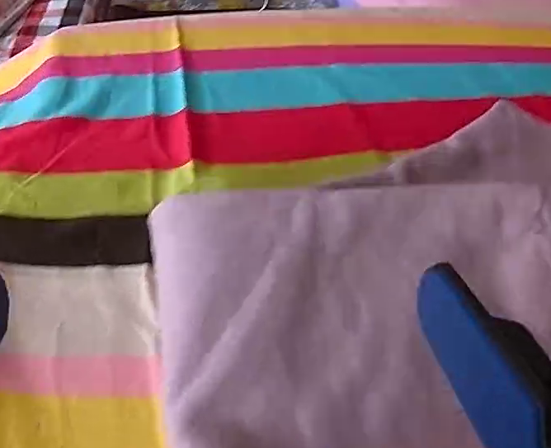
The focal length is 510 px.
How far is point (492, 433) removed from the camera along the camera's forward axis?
0.275 ft

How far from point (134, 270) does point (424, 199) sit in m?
0.175

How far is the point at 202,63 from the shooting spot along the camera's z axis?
456 millimetres

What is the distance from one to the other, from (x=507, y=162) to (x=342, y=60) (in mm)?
198

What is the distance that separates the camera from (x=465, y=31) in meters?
0.559

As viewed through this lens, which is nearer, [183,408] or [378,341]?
[183,408]

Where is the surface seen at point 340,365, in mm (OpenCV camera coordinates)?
(30, 65, 228)

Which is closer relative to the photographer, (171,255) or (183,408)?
(183,408)

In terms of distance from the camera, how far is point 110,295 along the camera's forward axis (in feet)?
0.920

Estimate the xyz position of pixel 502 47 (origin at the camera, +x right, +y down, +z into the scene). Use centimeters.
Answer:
(27.9, -19.7, 54.2)

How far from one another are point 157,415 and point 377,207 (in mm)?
162

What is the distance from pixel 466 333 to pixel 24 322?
242 mm

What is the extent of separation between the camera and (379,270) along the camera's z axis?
26.1 centimetres

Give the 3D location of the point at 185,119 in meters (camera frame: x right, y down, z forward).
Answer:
(-0.071, -0.082, 0.391)

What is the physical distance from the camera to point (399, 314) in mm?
245

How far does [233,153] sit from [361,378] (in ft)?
0.677

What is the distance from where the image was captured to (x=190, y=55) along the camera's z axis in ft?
1.525

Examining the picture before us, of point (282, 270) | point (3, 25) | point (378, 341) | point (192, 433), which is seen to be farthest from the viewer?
point (3, 25)

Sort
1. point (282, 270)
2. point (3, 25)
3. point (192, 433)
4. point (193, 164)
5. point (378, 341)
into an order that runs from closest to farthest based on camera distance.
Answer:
point (192, 433)
point (378, 341)
point (282, 270)
point (193, 164)
point (3, 25)

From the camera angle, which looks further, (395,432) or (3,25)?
(3,25)

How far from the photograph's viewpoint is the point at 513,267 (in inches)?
10.41

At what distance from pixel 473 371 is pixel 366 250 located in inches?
6.94

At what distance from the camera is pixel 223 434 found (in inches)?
7.89
